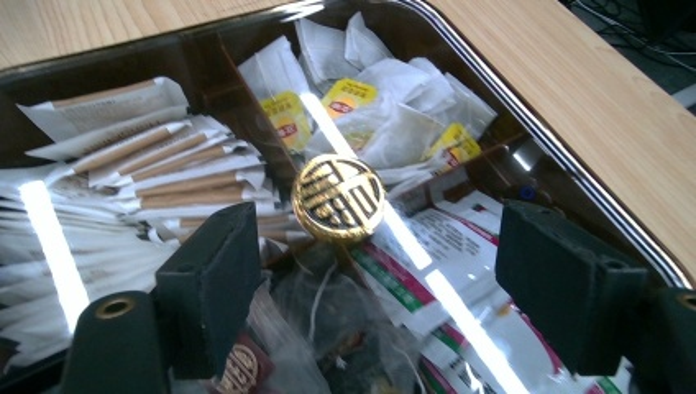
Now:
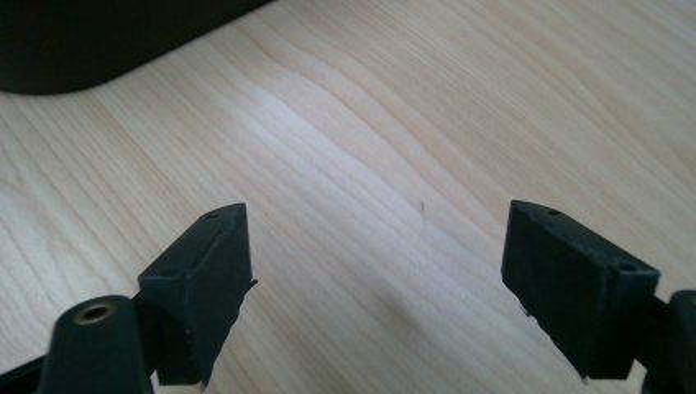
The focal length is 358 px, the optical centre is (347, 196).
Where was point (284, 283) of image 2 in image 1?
out of view
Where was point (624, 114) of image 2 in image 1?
out of view
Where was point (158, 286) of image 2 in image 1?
on the gripper
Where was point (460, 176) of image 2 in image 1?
out of view
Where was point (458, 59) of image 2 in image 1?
out of view
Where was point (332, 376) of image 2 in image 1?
out of view
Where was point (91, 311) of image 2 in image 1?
on the gripper
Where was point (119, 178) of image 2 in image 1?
out of view
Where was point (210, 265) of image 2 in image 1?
on the gripper
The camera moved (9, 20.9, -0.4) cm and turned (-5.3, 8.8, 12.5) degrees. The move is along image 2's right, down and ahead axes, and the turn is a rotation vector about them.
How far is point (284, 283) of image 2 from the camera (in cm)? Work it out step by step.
In image 1: out of view, so can't triangulate
Depth ≈ 12.5 cm
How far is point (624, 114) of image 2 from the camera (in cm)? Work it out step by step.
In image 1: out of view, so can't triangulate
Depth ≈ 19.6 cm
